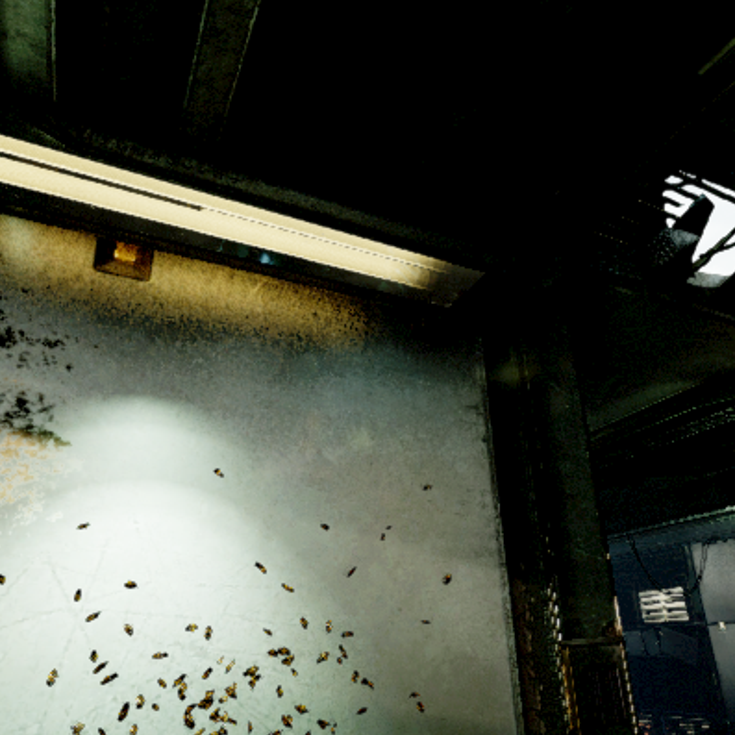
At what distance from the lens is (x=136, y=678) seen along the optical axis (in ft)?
4.47

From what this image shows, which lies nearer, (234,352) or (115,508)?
(115,508)

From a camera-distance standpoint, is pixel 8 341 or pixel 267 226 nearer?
pixel 8 341

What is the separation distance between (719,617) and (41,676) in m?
13.9

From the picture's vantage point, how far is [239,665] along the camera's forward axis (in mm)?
1457

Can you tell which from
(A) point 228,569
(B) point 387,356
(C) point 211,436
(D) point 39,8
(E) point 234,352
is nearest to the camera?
(D) point 39,8

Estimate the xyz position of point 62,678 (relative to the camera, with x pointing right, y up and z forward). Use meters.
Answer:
(-0.67, -0.69, 1.31)

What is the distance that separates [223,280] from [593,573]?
1.61 metres

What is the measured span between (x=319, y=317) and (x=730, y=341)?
2992 millimetres

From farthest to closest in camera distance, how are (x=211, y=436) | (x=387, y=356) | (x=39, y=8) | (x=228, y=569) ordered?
(x=387, y=356), (x=211, y=436), (x=228, y=569), (x=39, y=8)

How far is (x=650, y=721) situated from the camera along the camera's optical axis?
12.6 metres

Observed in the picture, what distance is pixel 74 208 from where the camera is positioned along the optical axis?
1.73m

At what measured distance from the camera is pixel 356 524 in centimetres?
174

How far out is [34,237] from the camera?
1.71m

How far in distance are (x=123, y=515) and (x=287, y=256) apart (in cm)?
92

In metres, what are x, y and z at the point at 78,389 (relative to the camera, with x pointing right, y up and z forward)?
(-0.73, -0.06, 1.59)

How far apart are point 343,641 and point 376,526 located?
13.3 inches

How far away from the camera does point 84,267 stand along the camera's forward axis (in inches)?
68.1

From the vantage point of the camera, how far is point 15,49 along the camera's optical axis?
52.5 inches

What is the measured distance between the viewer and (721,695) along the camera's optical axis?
11.2 metres

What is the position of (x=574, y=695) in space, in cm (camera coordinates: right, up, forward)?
(67, -106, 179)

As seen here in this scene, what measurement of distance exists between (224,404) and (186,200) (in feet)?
1.83

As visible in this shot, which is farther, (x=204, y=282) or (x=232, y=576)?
(x=204, y=282)
